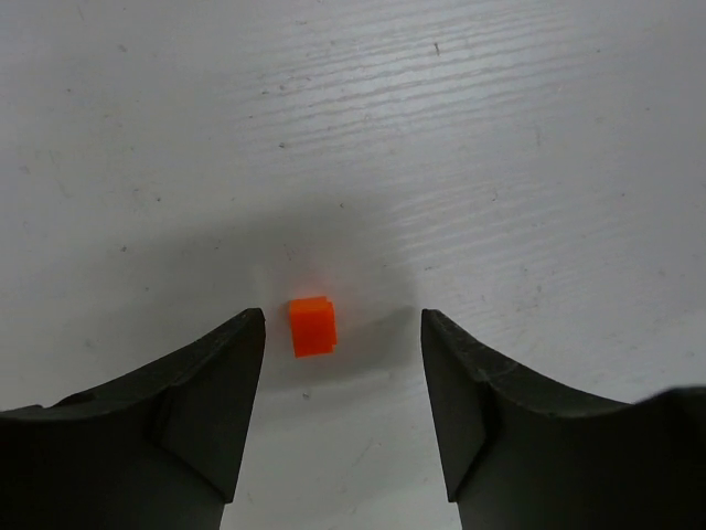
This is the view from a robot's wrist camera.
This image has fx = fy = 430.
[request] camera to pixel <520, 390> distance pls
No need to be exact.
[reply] About 0.08 m from the camera.
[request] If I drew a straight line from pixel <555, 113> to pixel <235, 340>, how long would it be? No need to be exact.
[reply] I'd say 0.13 m.
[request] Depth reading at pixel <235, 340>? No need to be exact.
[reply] About 0.12 m.
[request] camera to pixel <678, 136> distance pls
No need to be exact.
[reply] Depth: 0.15 m.
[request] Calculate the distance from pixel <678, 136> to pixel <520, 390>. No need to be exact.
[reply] Roughly 0.14 m.
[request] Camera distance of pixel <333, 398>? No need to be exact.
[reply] 0.16 m, roughly.
